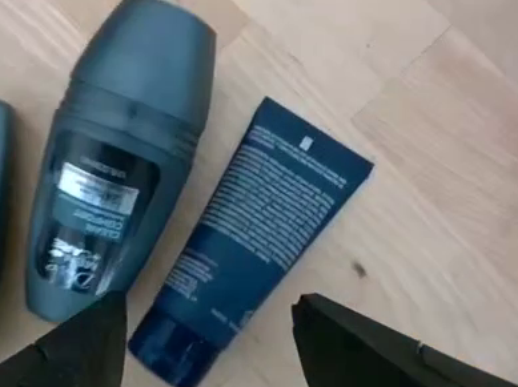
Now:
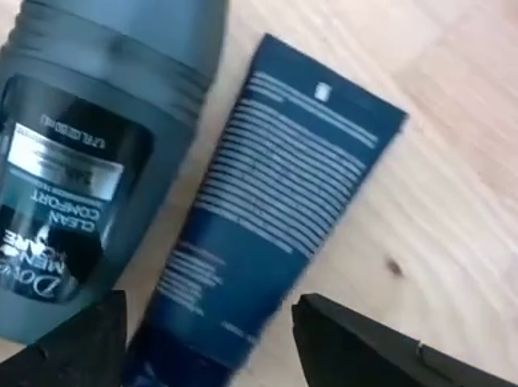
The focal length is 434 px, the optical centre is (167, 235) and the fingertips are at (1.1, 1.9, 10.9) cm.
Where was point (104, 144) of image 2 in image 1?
[125, 175]
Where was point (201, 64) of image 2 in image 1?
[194, 119]
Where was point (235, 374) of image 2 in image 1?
[221, 351]
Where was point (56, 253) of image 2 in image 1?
[91, 255]
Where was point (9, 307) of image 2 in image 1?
[56, 297]
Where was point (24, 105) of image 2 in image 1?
[70, 150]
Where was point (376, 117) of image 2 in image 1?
[347, 166]
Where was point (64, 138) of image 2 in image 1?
[98, 172]
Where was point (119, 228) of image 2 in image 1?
[137, 235]
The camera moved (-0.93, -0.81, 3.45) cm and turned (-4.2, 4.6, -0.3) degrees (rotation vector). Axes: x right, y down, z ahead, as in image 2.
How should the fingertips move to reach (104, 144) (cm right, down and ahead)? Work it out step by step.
In image 1: (125, 175)
Lens distortion: small
Without the rotation = (125, 175) rotated by (4.2, -4.6, 0.3) degrees = (89, 141)
Disparity in x = 89 − 104 = -15 px
Pixels from centre = 89 − 167 = -78 px
Depth = (focal length × move right − pixels from centre × move ahead) ÷ disparity = (434 × (-0.93) − (-78) × 3.45) ÷ (-15) = (-403.62 − (-269.1)) ÷ (-15) = -134.52 ÷ (-15) = 9.0 cm
Right of the camera = (x − centre x) × depth ÷ focal length = (104 − 167) × 9.0 ÷ 434 = -1.3 cm
Down from the camera = (y − centre y) × depth ÷ focal length = (144 − 235) × 9.0 ÷ 434 = -1.9 cm
From the fingertips = (right, down, depth) − fingertips = (-1.3, -1.9, 9.0) − (1.1, 1.9, 10.9) = (-2.4, -3.8, -1.9) cm
Between the fingers? no
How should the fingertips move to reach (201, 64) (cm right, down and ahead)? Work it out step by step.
In image 1: (194, 119)
Lens distortion: small
Without the rotation = (194, 119) rotated by (4.2, -4.6, 0.3) degrees = (160, 84)
Disparity in x = 160 − 201 = -41 px
Pixels from centre = 160 − 167 = -7 px
Depth = (focal length × move right − pixels from centre × move ahead) ÷ disparity = (434 × (-0.93) − (-7) × 3.45) ÷ (-41) = (-403.62 − (-24.15)) ÷ (-41) = -379.47 ÷ (-41) = 9.3 cm
Right of the camera = (x − centre x) × depth ÷ focal length = (201 − 167) × 9.3 ÷ 434 = 0.7 cm
Down from the camera = (y − centre y) × depth ÷ focal length = (64 − 235) × 9.3 ÷ 434 = -3.7 cm
From the fingertips = (right, down, depth) − fingertips = (0.7, -3.7, 9.3) − (1.1, 1.9, 10.9) = (-0.4, -5.6, -1.6) cm
Between the fingers? no
